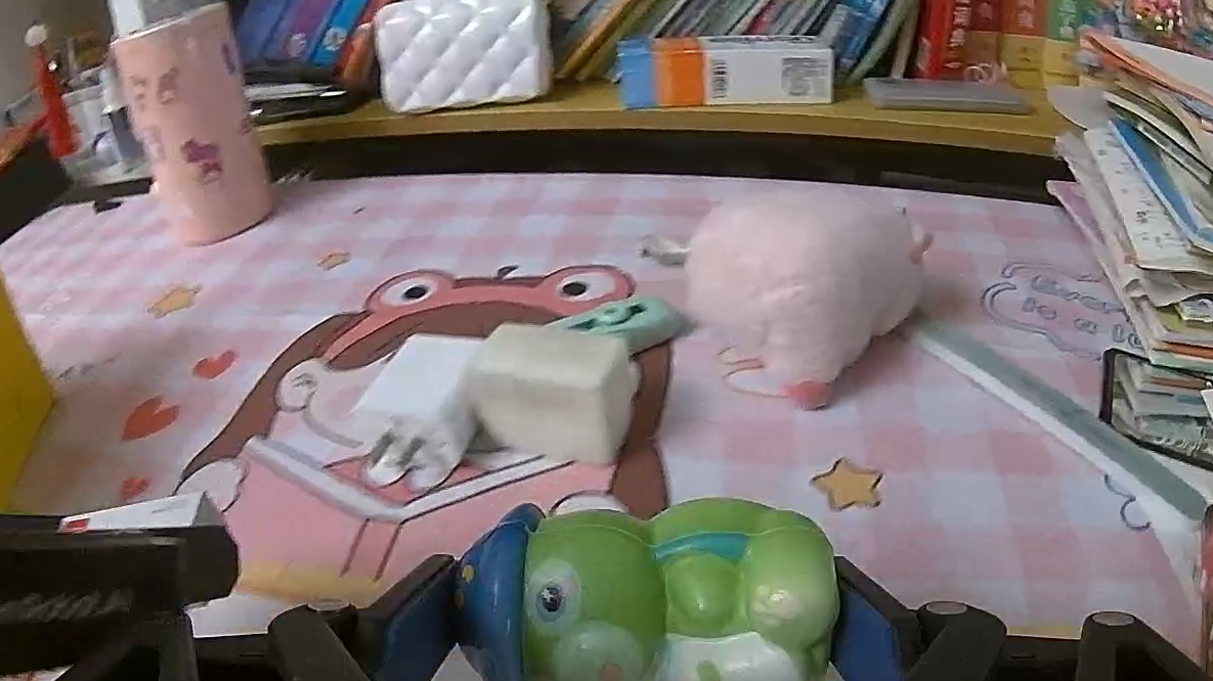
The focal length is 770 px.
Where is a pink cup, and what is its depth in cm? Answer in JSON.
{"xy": [180, 66], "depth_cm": 40.8}
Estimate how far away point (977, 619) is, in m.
0.09
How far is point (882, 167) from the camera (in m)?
0.51
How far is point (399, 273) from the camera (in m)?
0.42
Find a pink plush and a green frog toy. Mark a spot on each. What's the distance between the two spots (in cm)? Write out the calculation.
Pink plush: pixel (800, 274), depth ≈ 27.7 cm
Green frog toy: pixel (709, 602), depth ≈ 12.2 cm
Offset across the image ≈ 9.2 cm
Depth offset = 27.7 - 12.2 = 15.5 cm
Distance = √(offset across the image² + depth offset²) = √(9.2² + 15.5²) = 18.0 cm
